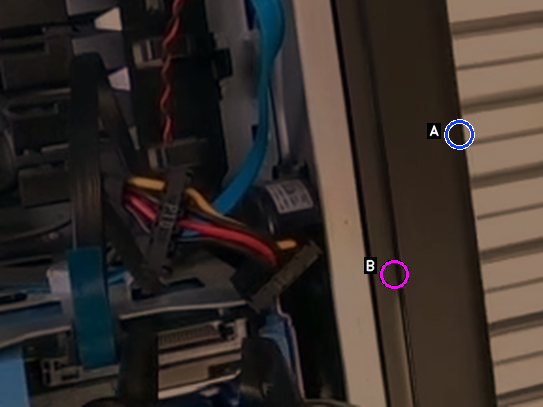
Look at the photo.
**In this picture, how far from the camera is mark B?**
0.214 m.

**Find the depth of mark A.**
0.217 m.

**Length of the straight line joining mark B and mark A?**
0.043 m.

